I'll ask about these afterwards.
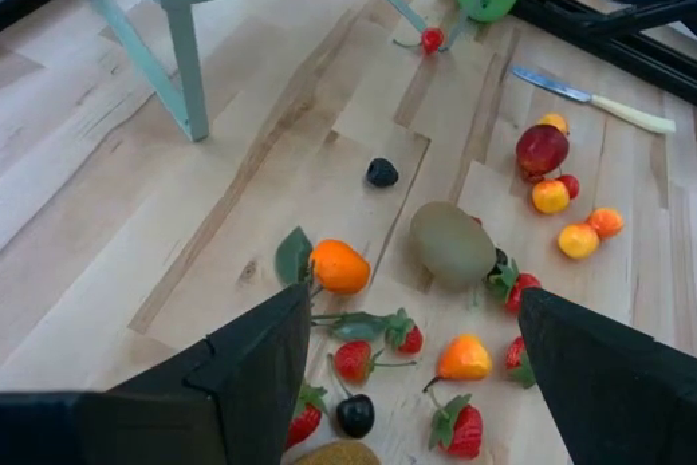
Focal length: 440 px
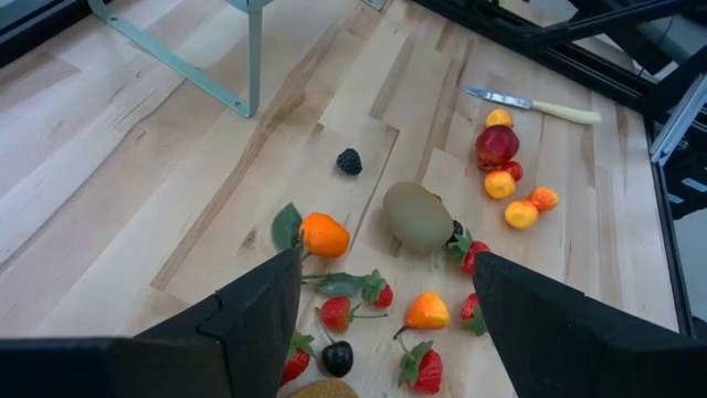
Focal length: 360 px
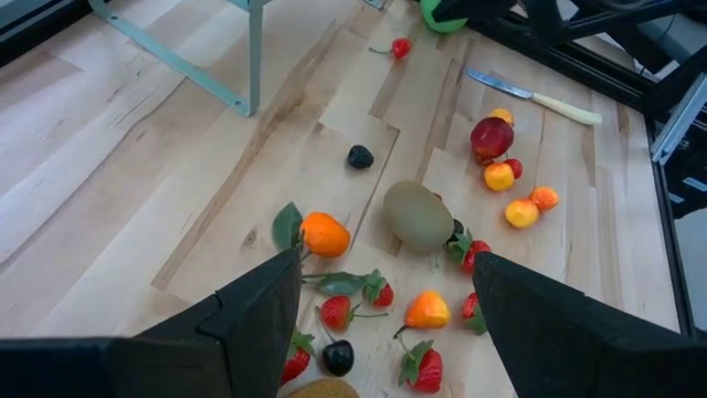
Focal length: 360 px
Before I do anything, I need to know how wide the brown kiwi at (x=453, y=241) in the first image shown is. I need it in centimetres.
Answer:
7.3 centimetres
